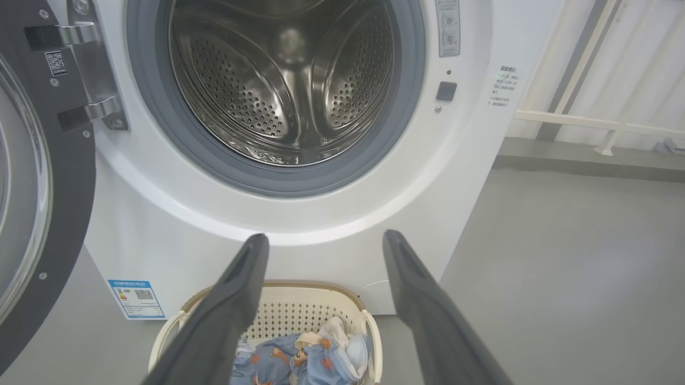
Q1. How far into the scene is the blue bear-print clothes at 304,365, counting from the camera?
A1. Approx. 402 millimeters

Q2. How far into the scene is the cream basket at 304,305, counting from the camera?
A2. Approx. 498 millimeters

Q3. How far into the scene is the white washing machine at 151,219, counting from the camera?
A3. Approx. 383 millimeters

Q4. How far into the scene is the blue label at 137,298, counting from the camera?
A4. Approx. 467 millimeters

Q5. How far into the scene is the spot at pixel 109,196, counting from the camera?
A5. Approx. 357 millimeters

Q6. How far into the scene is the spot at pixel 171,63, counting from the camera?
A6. Approx. 314 millimeters

